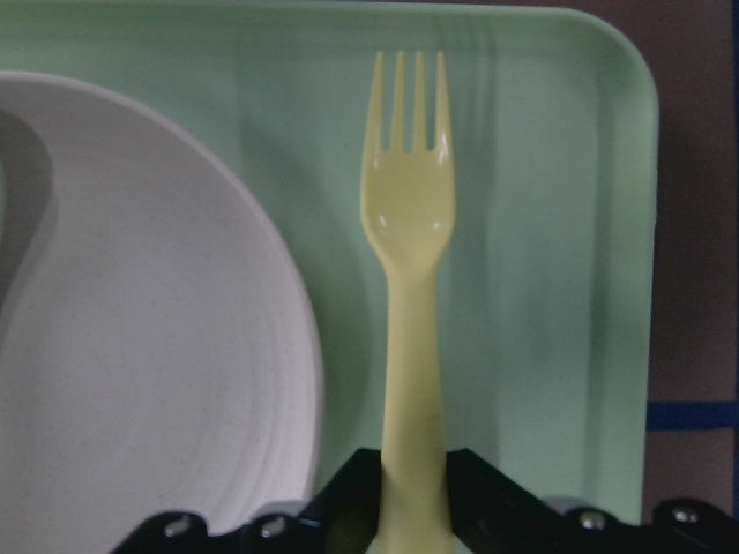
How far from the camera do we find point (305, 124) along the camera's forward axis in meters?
0.184

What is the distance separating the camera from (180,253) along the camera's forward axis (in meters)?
0.179

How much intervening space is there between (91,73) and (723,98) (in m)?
0.218

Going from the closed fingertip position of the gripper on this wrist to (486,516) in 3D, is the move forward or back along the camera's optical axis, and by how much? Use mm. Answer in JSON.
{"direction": "back", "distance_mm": 48}

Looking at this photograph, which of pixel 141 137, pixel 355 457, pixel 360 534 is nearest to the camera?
pixel 360 534

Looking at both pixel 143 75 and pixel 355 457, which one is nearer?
pixel 355 457

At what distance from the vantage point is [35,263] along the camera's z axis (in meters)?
0.179

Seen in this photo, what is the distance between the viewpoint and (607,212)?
182mm

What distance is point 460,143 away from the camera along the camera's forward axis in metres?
0.183

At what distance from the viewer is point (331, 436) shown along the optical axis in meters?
0.182

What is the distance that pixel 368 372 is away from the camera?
0.598ft

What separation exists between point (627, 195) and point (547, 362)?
62mm

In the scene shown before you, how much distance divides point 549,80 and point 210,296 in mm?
136

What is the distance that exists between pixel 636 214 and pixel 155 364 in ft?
0.554

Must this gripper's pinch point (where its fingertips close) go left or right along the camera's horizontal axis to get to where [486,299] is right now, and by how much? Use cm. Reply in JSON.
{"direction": "right", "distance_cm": 2.7}

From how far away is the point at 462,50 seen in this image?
183mm

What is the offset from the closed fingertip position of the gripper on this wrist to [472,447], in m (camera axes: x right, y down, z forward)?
(0.022, -0.001, 0.021)

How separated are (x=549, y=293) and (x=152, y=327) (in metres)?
0.134

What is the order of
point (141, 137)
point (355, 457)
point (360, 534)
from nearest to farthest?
1. point (360, 534)
2. point (355, 457)
3. point (141, 137)

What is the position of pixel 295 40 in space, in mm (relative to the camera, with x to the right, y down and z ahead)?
(-26, -82, 184)

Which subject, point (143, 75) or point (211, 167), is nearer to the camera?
point (211, 167)

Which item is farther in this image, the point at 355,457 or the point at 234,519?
the point at 234,519

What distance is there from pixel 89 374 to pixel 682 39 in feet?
0.762

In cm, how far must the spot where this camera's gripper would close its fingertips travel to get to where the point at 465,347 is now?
4.5

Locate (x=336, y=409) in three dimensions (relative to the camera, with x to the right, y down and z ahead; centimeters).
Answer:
(-1.2, 4.4, 18.2)

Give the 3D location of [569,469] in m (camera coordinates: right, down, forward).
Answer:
(0.067, 0.064, 0.181)

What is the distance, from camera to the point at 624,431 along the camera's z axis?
178 mm
